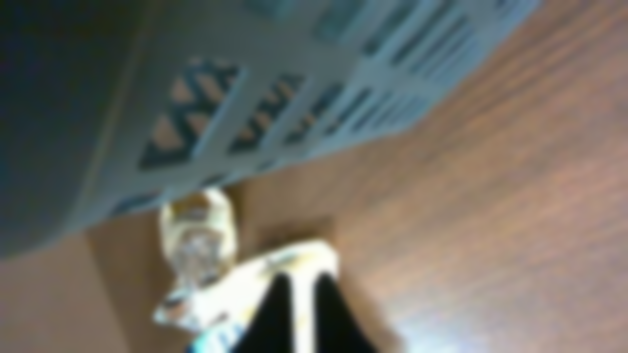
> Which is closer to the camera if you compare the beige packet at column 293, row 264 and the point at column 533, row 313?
The point at column 533, row 313.
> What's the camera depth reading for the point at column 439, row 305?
27.0 cm.
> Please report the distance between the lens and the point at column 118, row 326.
67.0 cm.
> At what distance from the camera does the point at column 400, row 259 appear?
28.6 cm.
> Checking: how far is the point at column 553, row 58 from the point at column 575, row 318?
17.7 cm.
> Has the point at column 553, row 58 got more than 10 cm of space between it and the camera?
Yes.
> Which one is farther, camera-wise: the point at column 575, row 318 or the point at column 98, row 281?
The point at column 98, row 281.
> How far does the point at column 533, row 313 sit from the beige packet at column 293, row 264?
20.9 cm.
